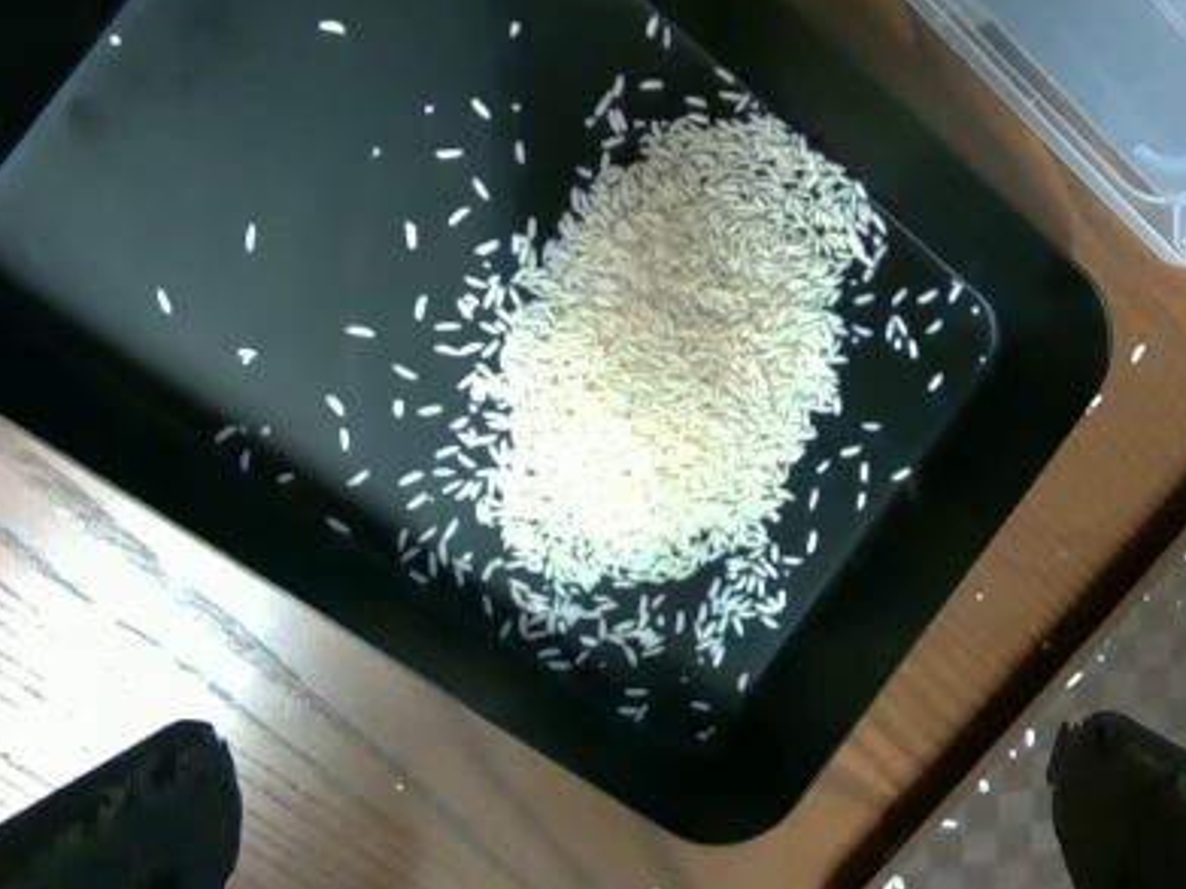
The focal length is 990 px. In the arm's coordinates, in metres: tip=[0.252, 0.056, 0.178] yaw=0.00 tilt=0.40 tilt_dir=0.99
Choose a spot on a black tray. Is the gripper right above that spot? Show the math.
Black tray: at (134, 110)
Spot straight below the gripper: (481, 461)
Error right in the picture ≈ -0.086 m
Error up in the picture ≈ 0.091 m
Picture right, in the arm's axes = (cos(yaw), sin(yaw)) = (cos(0.00), sin(0.00)) = (1.000, 0.000)
Picture up, in the arm's axes = (-sin(yaw), cos(yaw)) = (0.000, 1.000)
Move = error right × picture right + error up × picture up = -0.086 × (1.000, 0.000) + 0.091 × (0.000, 1.000) = (-0.086, 0.091) m
Target = tip + move = (0.252, 0.056) + (-0.086, 0.091) = (0.166, 0.147) m
Distance to move = √((-0.086)² + 0.091²) = 0.125 m
Lined up (within 0.02 m)? 0.125 ≥ 0.02, so no
